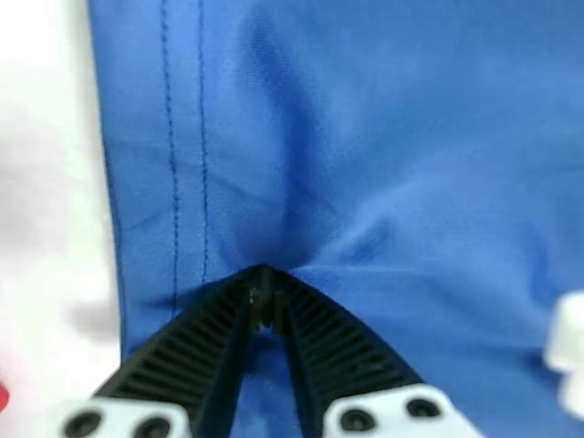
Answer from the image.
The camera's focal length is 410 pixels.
1. Relative to the camera, is point (306, 354) nearer than point (386, 176)? (yes/no)
yes
2. Which is nearer in depth, point (62, 189) or point (65, 359)?
point (62, 189)
3. How far apart, point to point, are point (386, 176) and point (306, 354)? (in centimetres)
5.2 centimetres
4. What is the distance between the camera and point (253, 141)? (in centimetres)
10.3 centimetres
5. Looking at this photo, what's the depth of point (293, 256)? (in centimetres)
12.1 centimetres
6. How far does the camera sit from point (107, 255)? (in centimetres)
11.3 centimetres
7. So how far is point (65, 359) from point (107, 255)? (in centimetres)
4.2 centimetres
